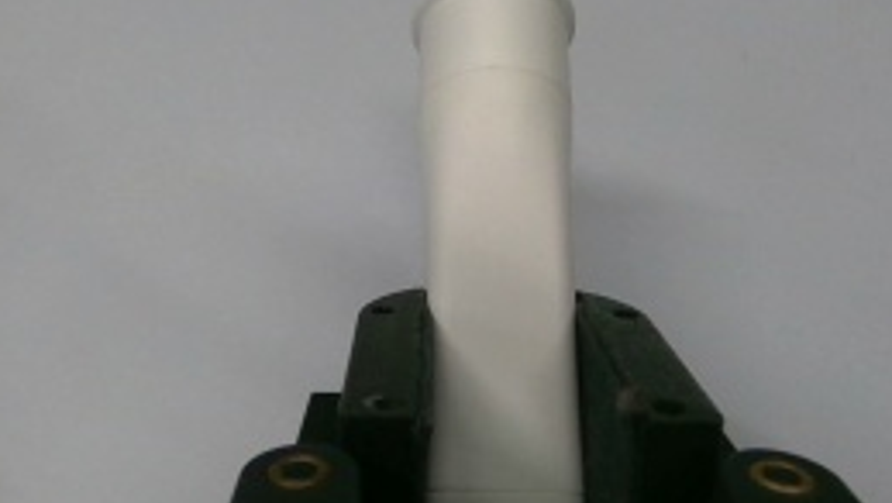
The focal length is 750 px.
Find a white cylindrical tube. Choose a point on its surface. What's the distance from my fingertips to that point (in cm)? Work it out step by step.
Where the fingertips would meet: pixel (481, 353), depth ≈ 11.2 cm
White cylindrical tube: pixel (497, 18), depth ≈ 11.1 cm
Forward = object depth - fingertip depth = 11.1 - 11.2 = -0.1 cm
Right of the fingertips ≈ 0.2 cm
Down from the fingertips ≈ -5.0 cm
Distance = sqrt(forward^2 + right^2 + down^2) = sqrt((-0.1)^2 + 0.2^2 + (-5.0)^2) = 5.0 cm
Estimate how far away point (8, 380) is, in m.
0.151
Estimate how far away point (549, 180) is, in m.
0.106
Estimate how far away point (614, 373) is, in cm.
8.3
